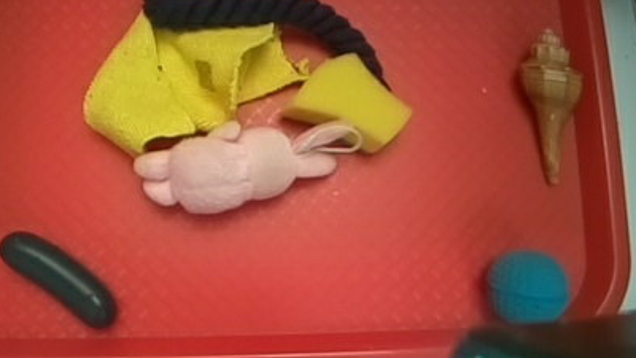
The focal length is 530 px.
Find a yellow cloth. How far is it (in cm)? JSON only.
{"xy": [164, 86], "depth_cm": 27.7}
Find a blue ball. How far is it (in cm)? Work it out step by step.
Pixel: (525, 285)
Edge pixels: (487, 286), (570, 286)
Size in the image = 570 − 487 = 83 px
Real size ≈ 4.0 cm
Depth = focal length × real size ÷ size in the image = 530 × 4.0 ÷ 83 = 25.5 cm
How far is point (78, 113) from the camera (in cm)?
29.5
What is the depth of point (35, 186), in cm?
29.1
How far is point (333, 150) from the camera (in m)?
0.275
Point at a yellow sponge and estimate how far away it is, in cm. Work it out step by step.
Pixel: (350, 102)
Edge pixels: (309, 78), (391, 140)
Size in the image = √((391 − 309)² + (140 − 78)²) = 103 px
Real size ≈ 5.3 cm
Depth = focal length × real size ÷ size in the image = 530 × 5.3 ÷ 103 = 27.3 cm
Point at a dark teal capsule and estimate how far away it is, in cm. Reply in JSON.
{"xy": [59, 279], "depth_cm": 27.2}
